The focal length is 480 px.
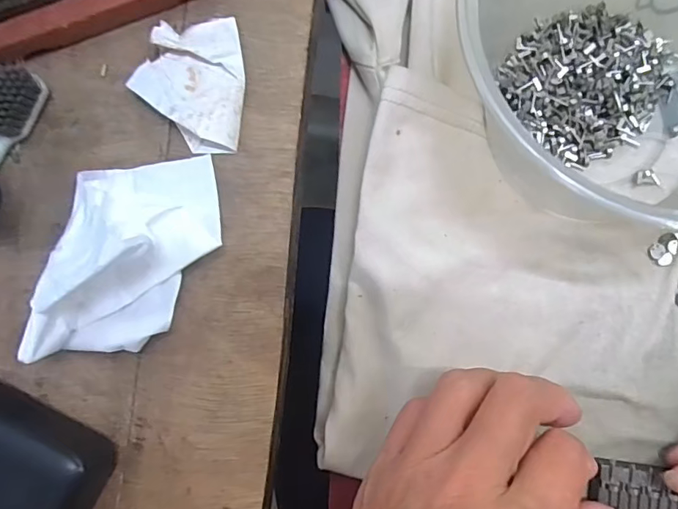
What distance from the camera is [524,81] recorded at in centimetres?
21.4

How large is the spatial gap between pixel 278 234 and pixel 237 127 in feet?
0.149

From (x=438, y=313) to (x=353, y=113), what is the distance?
0.334 ft

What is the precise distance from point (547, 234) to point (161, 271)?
15.7 centimetres

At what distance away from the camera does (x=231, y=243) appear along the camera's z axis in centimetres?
19.3

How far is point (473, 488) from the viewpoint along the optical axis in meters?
0.143

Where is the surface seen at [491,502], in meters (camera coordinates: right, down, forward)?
(0.046, 0.074, 0.139)

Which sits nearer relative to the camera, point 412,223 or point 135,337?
point 135,337

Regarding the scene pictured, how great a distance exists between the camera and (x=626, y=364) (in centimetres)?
19.3

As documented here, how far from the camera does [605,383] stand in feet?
0.634

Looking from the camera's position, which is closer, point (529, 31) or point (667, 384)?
point (667, 384)

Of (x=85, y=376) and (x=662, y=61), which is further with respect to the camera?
(x=662, y=61)

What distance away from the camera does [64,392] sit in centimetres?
19.4

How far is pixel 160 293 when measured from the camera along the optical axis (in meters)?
0.184

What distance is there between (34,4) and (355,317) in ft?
0.578

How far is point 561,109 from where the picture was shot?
21.1 centimetres

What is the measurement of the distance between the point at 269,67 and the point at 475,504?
17.6 centimetres

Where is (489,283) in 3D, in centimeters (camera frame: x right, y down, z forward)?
(6.6, 1.3, 20.2)

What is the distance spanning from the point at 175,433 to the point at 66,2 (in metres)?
0.172

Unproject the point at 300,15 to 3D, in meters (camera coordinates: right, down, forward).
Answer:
(-0.015, -0.097, 0.199)

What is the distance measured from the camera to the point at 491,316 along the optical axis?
0.201 metres
